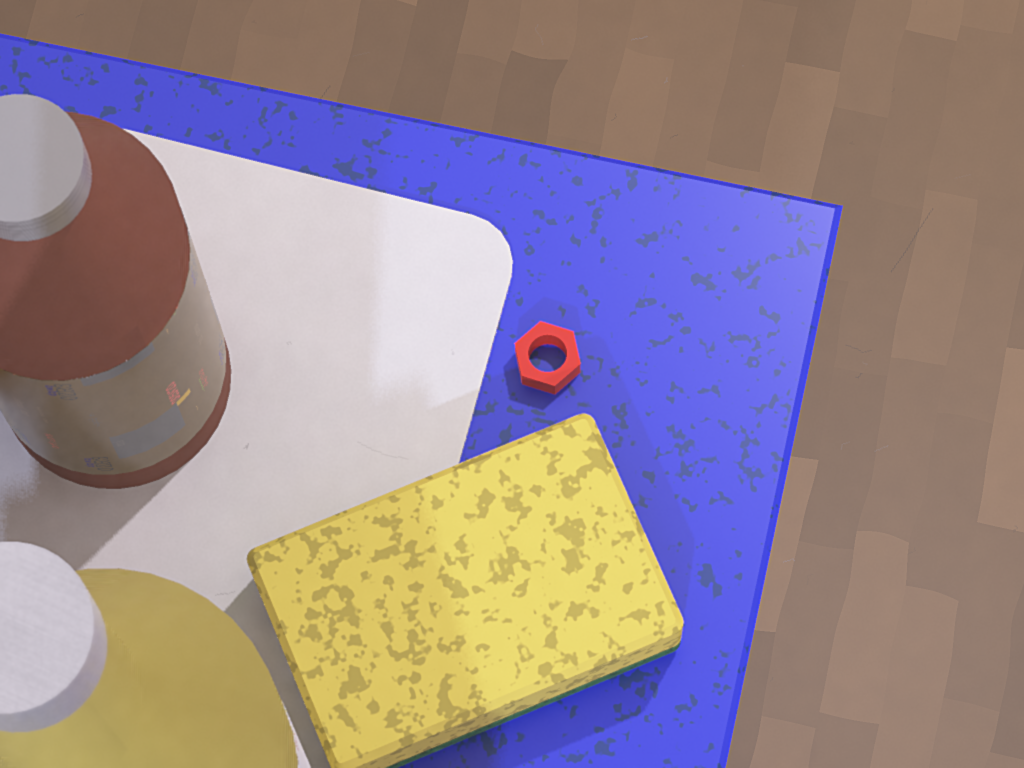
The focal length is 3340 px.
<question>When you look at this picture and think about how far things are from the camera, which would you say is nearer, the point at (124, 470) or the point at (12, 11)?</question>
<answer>the point at (124, 470)</answer>
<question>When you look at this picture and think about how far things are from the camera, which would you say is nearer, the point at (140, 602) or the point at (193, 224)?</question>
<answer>the point at (140, 602)</answer>
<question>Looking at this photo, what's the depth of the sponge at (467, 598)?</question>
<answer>0.852m</answer>
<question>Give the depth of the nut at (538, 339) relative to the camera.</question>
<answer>0.894m</answer>
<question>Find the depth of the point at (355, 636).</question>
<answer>0.850m</answer>
